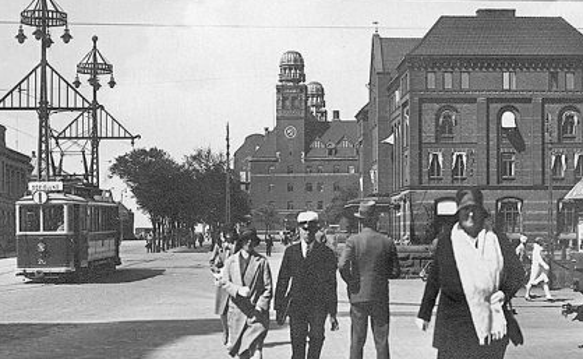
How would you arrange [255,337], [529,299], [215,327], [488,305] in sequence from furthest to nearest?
1. [529,299]
2. [215,327]
3. [255,337]
4. [488,305]

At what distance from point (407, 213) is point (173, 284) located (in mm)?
44151

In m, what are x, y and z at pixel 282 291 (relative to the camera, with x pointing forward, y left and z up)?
(10.09, 0.09, -1.12)

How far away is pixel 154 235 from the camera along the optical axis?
2785 inches

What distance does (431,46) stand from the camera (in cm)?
7371

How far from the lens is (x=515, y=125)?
7217 cm

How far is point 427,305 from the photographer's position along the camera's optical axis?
7.38m

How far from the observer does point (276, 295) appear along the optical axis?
10102 millimetres

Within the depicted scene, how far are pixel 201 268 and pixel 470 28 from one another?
39.7 m

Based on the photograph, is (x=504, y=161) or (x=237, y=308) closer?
(x=237, y=308)

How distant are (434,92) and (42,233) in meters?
46.9

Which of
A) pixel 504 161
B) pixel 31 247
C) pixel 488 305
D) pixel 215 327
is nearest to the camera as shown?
pixel 488 305

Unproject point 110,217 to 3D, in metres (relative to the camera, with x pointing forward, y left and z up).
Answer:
(38.66, 6.94, -1.45)

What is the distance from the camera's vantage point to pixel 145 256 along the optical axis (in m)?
62.2

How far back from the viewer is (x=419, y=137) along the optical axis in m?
72.9

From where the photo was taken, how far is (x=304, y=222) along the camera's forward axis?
1002 centimetres

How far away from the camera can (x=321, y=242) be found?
1058 centimetres

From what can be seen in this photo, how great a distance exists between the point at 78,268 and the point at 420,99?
45.4 metres

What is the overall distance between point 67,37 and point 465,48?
4644 cm

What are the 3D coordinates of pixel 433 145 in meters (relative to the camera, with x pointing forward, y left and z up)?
(73.02, -10.30, 2.43)

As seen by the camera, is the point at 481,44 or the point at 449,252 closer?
the point at 449,252

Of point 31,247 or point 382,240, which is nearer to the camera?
point 382,240

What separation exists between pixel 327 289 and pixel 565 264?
62.7 feet
